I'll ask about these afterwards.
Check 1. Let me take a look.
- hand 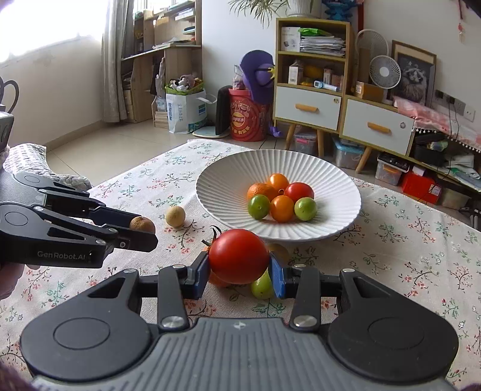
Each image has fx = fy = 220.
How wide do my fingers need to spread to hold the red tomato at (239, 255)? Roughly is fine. 3 cm
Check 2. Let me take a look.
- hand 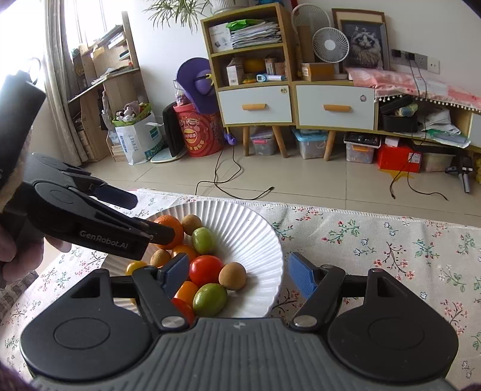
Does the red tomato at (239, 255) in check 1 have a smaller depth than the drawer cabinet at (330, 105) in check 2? yes
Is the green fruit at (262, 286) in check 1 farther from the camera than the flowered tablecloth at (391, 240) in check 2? no
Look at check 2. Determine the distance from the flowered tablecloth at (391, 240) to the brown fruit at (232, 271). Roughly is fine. 20 cm
